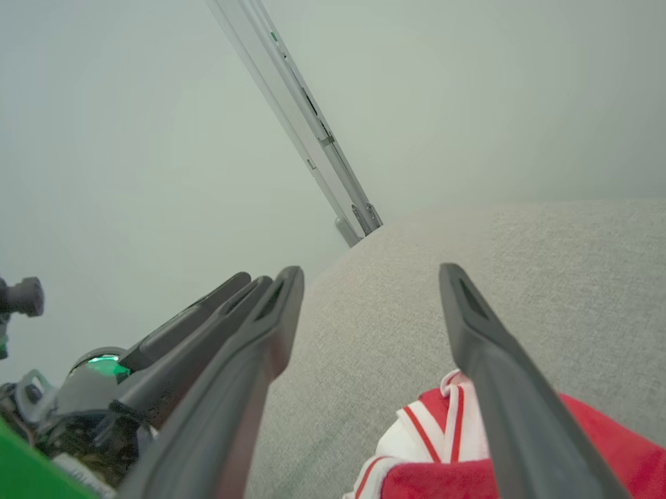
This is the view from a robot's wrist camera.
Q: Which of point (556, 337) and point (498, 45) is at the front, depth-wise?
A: point (556, 337)
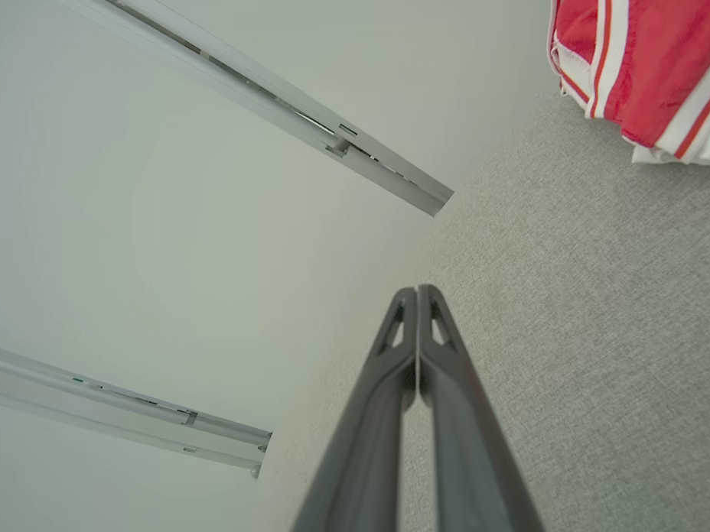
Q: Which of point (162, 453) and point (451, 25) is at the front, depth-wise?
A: point (451, 25)
